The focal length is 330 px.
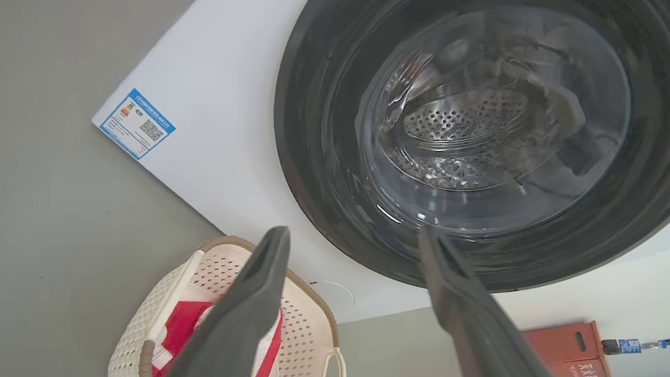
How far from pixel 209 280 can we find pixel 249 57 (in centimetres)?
35.1

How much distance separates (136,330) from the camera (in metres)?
0.397

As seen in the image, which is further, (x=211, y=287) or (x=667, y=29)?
(x=211, y=287)

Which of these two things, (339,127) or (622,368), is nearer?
(339,127)

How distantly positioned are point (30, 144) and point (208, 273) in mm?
295

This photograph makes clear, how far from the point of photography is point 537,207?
439 mm

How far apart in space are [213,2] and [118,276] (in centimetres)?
38.8

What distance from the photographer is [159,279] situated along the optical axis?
1.686ft

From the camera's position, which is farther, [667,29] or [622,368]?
[622,368]

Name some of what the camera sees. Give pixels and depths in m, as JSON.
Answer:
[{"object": "laundry basket", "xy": [308, 350], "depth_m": 0.563}, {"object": "red crate", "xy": [568, 357], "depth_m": 1.360}]

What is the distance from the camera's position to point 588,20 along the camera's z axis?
282 millimetres

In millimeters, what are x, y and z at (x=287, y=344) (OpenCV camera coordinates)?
(-86, 280, 586)

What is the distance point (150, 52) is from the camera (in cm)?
40.0

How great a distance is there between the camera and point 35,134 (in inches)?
17.84

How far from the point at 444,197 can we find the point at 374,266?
158mm

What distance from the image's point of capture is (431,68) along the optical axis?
37.2 cm

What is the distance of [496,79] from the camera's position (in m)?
0.376

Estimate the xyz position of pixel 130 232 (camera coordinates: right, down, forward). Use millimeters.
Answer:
(-308, 66, 505)
